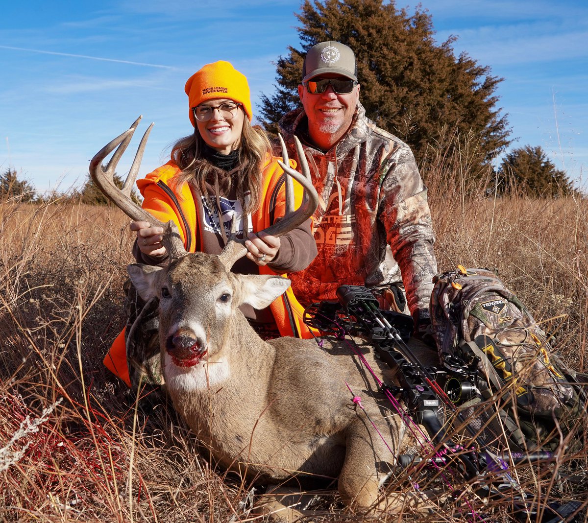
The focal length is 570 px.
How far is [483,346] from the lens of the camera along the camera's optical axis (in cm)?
296

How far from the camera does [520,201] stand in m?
7.24

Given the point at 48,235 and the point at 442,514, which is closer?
the point at 442,514

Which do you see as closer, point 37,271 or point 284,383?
point 284,383

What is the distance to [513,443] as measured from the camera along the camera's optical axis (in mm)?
2754

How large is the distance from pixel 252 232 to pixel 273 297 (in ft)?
1.25

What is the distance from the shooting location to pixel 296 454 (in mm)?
2674

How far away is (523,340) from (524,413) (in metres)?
0.37

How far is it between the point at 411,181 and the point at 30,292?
9.72 feet

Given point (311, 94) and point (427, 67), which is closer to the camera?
point (311, 94)

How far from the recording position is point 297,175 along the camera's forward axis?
2635mm

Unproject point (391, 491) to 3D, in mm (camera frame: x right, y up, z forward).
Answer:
(374, -886, 2188)

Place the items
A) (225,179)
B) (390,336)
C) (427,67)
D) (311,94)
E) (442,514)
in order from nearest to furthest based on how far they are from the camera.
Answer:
(442,514) < (390,336) < (225,179) < (311,94) < (427,67)

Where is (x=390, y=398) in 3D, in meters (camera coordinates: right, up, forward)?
(0.47, -0.66, 2.75)

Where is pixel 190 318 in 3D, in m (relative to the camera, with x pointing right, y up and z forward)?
(-0.46, -0.25, 2.50)

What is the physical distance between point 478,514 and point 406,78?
13.5 metres

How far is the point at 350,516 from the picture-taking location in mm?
2211

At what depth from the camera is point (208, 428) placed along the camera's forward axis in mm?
2689

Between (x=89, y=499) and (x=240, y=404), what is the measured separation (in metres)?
0.76

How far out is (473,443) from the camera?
2.68 m

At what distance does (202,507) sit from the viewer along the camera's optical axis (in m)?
2.57

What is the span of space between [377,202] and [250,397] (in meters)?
2.12

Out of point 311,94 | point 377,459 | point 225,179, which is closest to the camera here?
point 377,459
